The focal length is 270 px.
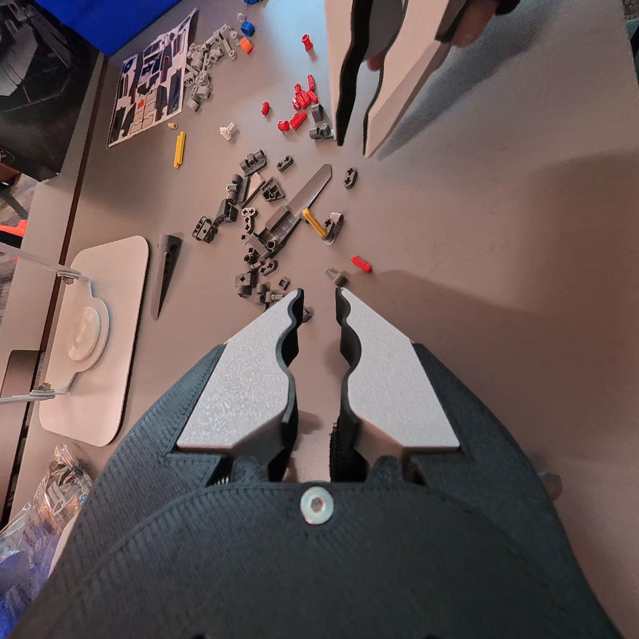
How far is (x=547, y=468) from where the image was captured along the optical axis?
0.126m

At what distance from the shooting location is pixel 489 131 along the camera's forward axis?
0.164m

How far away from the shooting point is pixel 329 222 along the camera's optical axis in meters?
0.191

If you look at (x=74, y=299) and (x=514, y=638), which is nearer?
(x=514, y=638)

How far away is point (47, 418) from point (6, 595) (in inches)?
6.26

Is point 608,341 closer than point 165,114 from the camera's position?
Yes

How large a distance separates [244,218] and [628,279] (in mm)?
253

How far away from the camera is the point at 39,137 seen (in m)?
0.421

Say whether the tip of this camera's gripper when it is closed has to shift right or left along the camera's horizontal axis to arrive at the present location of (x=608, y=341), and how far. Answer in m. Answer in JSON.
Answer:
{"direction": "right", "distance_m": 0.134}

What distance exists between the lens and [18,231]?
2.149 m

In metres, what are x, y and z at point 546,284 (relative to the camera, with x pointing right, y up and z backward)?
(0.117, 0.018, -0.138)

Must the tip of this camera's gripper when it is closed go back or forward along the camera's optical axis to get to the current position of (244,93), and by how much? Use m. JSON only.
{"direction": "forward", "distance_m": 0.121}

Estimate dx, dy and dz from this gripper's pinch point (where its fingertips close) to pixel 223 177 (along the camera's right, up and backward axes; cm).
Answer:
(-9.4, 12.4, -11.2)

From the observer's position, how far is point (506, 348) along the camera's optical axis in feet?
0.463

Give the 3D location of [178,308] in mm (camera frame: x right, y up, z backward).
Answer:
(-136, 11, -259)

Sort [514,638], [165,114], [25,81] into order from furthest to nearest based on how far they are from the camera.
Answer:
[25,81], [165,114], [514,638]

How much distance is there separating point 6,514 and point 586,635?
0.560 m

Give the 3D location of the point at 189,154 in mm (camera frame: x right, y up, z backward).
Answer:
(-144, 183, -297)

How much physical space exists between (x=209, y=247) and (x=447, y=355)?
0.224m

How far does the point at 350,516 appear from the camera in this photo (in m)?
0.048

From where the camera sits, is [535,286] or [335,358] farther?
[335,358]

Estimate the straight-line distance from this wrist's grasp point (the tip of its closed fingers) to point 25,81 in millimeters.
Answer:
607

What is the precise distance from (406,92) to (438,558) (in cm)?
18.9

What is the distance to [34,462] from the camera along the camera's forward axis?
1.055 feet

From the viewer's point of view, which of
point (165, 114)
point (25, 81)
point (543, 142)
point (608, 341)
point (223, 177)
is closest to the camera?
point (608, 341)

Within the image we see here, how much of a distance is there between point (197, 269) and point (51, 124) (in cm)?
44.5

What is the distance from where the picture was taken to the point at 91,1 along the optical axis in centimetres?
36.8
